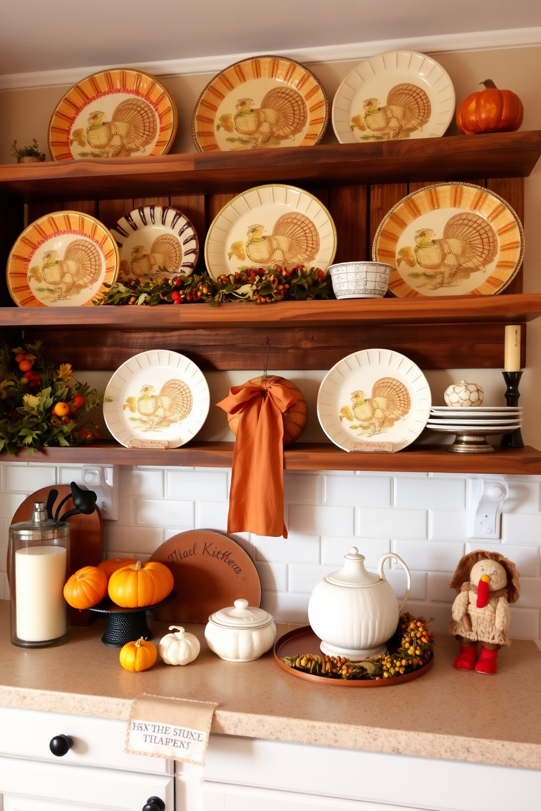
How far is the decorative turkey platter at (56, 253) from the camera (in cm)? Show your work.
Edges: (7, 259), (119, 258)
True size ~ 31.6 cm
Size in the image = sqrt((119 - 7)**2 + (259 - 258)**2) = 112 px
Focal length ~ 650 px
Distance = focal length * true size / size in the image = 650 * 31.6 / 112 = 183.4 cm
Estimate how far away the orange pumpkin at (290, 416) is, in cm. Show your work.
Edges: (227, 413), (308, 413)
True size ~ 21.0 cm
Size in the image = 308 - 227 = 81 px
Distance = focal length * true size / size in the image = 650 * 21.0 / 81 = 168.5 cm
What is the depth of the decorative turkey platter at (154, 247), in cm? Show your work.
Edges: (112, 235), (197, 235)
True size ~ 23.9 cm
Size in the image = 197 - 112 = 85 px
Distance = focal length * true size / size in the image = 650 * 23.9 / 85 = 182.8 cm
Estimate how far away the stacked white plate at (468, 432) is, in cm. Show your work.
Edges: (426, 426), (521, 426)
True size ~ 22.4 cm
Size in the image = 521 - 426 = 95 px
Distance = focal length * true size / size in the image = 650 * 22.4 / 95 = 153.3 cm
